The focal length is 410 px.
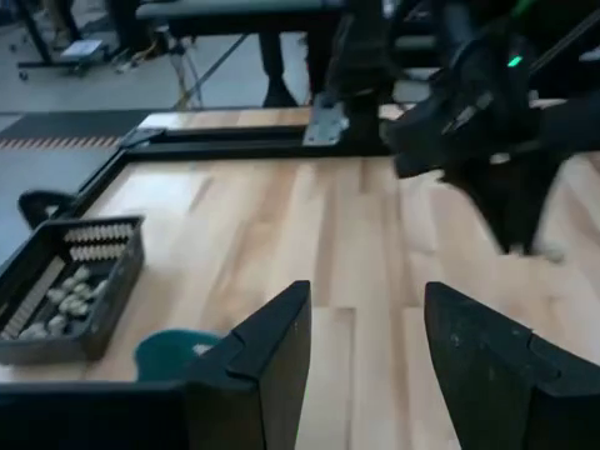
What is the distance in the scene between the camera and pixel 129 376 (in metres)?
0.348

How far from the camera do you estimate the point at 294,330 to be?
0.077 meters

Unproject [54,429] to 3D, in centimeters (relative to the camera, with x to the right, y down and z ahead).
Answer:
(-2.2, 1.8, 3.7)

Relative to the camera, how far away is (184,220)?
0.511 metres

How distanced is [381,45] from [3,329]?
49.2 centimetres

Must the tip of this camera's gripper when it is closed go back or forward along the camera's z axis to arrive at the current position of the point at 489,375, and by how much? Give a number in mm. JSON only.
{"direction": "back", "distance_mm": 40}

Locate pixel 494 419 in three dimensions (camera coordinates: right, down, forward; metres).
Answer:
(0.034, 0.034, 0.067)

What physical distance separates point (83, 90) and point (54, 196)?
3476 millimetres

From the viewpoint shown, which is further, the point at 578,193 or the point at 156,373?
the point at 578,193

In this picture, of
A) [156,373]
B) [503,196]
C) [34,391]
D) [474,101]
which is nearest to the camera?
[34,391]

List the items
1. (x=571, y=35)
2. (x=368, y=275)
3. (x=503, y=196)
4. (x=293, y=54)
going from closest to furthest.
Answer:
(x=503, y=196) < (x=368, y=275) < (x=571, y=35) < (x=293, y=54)

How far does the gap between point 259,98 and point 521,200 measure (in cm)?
283.7

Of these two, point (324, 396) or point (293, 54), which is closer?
point (324, 396)

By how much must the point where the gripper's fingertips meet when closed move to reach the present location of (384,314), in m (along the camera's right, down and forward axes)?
(0.058, 0.062, 0.256)

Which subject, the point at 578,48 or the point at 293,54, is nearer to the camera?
the point at 578,48

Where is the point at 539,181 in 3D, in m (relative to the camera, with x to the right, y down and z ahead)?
(0.165, -0.030, 0.266)

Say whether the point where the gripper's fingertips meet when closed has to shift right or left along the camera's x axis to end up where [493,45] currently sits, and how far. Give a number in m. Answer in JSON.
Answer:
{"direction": "right", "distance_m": 0.107}

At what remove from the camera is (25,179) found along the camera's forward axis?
7.953 feet

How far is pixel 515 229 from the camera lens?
28.8cm

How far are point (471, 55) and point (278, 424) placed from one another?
0.875 ft

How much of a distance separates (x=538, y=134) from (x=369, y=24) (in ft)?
1.017

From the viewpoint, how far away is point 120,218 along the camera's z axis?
43.7 cm

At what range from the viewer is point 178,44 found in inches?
38.52

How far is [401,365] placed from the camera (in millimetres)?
321

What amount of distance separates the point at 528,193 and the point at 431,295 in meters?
0.218

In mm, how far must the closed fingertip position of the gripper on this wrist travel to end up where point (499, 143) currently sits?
201

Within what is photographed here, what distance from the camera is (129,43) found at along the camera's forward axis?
3.855 metres
